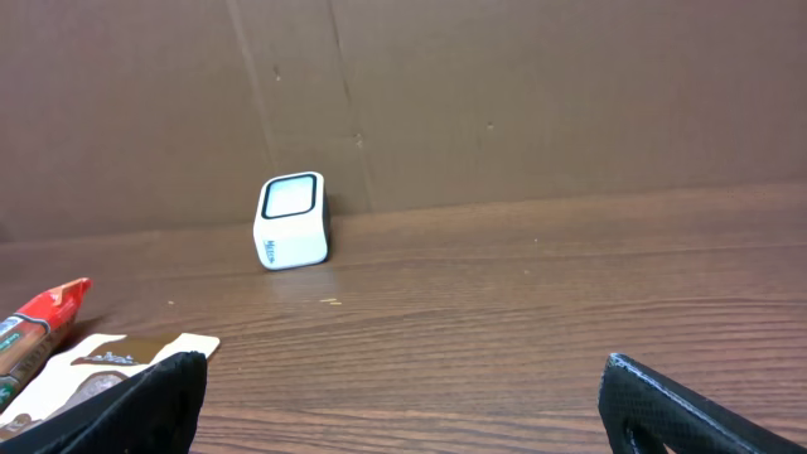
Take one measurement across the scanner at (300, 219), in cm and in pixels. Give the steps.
Real span ≈ 9.3 cm
Opposite edges: (254, 226), (328, 215)
Span in the image = √((328 - 254)² + (226 - 215)²) = 75 px
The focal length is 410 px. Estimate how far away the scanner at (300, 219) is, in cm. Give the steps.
Distance from the camera = focal length × real span / span in the image = 410 × 9.3 / 75 = 50.8 cm
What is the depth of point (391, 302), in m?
0.431
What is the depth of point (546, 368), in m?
0.320
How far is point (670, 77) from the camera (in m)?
0.512
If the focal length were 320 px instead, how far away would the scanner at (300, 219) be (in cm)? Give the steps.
Distance from the camera = focal length × real span / span in the image = 320 × 9.3 / 75 = 39.7 cm
